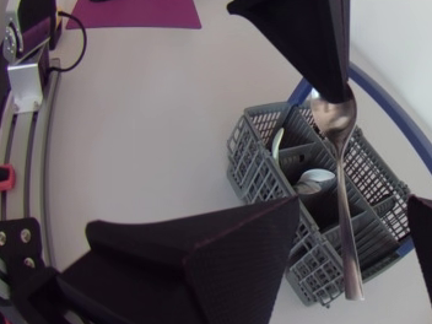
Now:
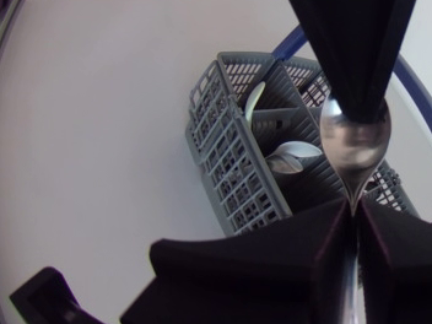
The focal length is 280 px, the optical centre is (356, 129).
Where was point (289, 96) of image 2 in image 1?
[306, 134]
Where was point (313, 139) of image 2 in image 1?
[329, 166]
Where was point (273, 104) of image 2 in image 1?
[295, 143]
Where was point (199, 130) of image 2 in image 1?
[238, 171]
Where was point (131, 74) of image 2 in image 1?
[173, 131]
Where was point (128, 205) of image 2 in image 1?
hidden
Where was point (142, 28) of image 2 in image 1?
[174, 91]
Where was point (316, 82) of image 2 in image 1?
hidden
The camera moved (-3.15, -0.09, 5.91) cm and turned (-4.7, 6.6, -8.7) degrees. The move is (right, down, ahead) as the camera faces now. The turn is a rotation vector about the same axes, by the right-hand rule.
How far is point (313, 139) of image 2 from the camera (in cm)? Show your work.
Match in image 1: (329, 166)
Lens distortion: small
With the camera's turn undone = (329, 166) rotated by (4.7, -6.6, 8.7) degrees = (293, 136)
Shift in x = 293 - 313 = -20 px
Pixels from centre = 293 - 356 = -63 px
Depth = (focal length × move right - pixels from centre × move ahead) / shift = (280 × (-3.15) - (-63) × 5.91) / (-20) = (-882 - (-372.33)) / (-20) = -509.67 / (-20) = 25.5 cm
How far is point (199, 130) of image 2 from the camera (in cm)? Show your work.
Match in image 1: (238, 171)
Lens distortion: too large to triangulate
Depth ≈ 23.9 cm
